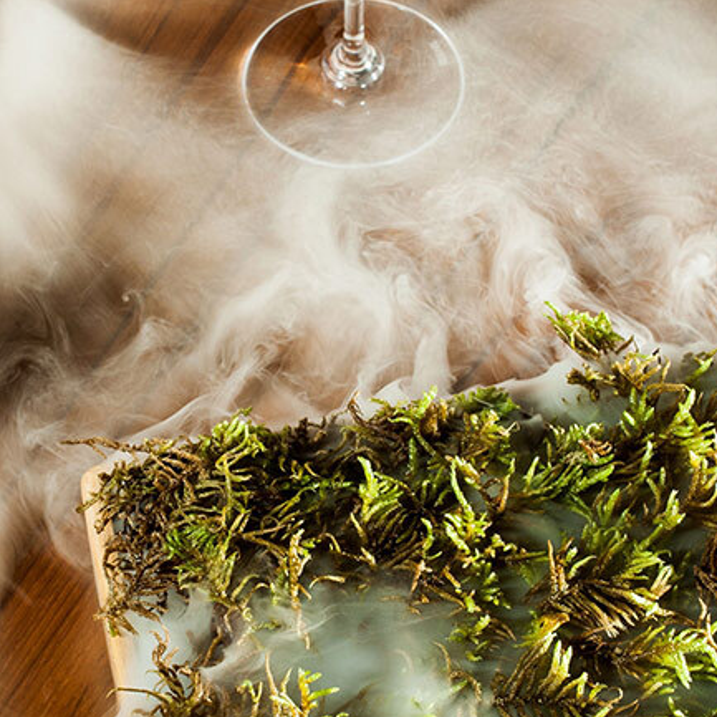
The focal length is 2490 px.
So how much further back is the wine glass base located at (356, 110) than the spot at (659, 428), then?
125 mm

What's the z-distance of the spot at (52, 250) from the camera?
794 mm

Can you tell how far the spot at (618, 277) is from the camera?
803 mm

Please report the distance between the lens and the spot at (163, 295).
788 mm

